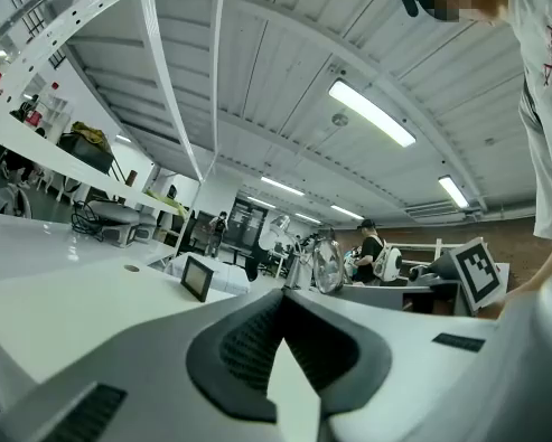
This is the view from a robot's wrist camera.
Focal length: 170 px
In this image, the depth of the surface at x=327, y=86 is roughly 1.58 m.
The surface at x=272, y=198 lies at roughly 4.43 m from the camera.
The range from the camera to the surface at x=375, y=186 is 3.41 m.
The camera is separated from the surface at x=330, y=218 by 4.69 m.
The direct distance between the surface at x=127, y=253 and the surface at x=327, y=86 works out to 2.50 m.
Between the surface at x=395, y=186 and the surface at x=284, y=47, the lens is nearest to the surface at x=284, y=47.
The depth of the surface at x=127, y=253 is 0.90 m.
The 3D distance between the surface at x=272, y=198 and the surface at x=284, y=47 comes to 3.42 m.
